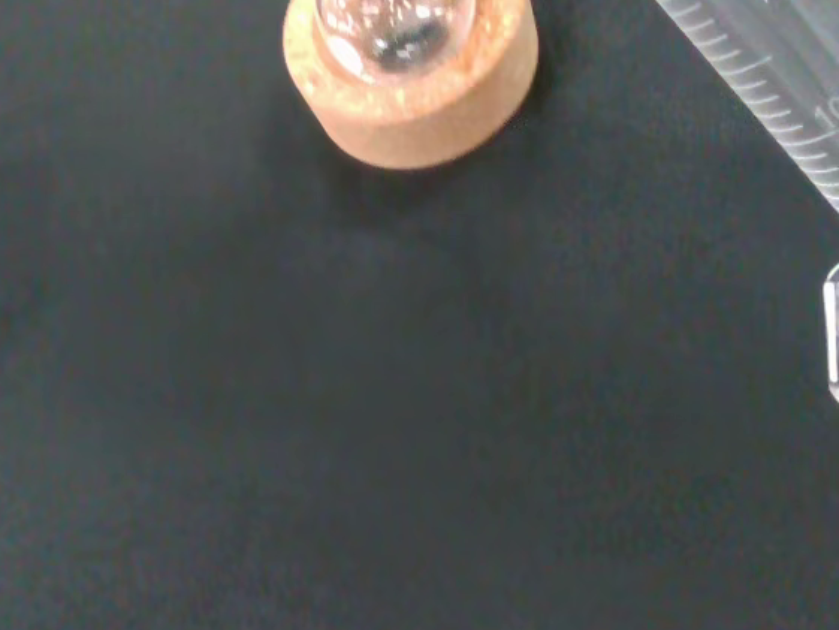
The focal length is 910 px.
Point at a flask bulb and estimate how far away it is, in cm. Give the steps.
Pixel: (391, 26)
Endpoints: (325, 38), (467, 38)
Size in the image = 467 - 325 = 142 px
True size ≈ 4.4 cm
Distance = focal length × true size / size in the image = 910 × 4.4 / 142 = 28.2 cm
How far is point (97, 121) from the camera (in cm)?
35.3
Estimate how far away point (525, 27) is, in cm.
28.2
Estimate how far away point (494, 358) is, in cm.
27.3
